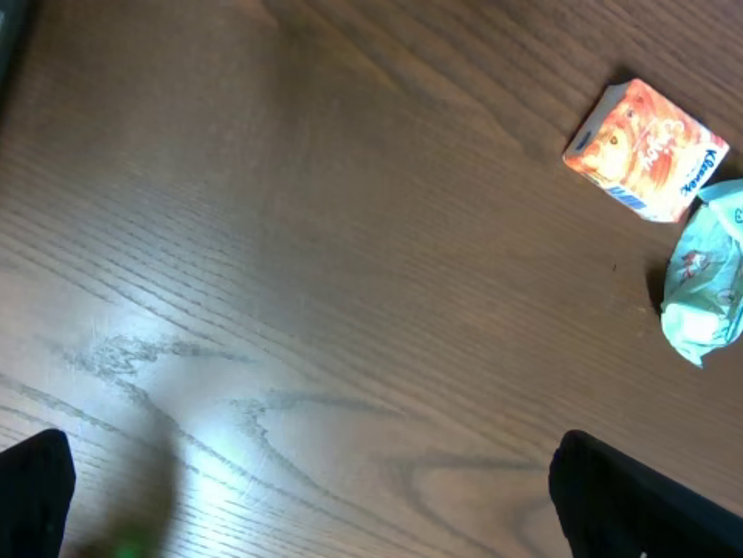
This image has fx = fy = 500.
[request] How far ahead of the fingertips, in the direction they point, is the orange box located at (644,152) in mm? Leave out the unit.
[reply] 213
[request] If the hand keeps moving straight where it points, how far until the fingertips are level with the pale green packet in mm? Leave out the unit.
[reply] 213
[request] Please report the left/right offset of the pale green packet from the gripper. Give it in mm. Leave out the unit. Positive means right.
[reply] 259
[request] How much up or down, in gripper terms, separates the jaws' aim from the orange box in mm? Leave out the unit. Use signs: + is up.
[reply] 13
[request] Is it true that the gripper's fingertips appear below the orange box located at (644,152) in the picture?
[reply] yes
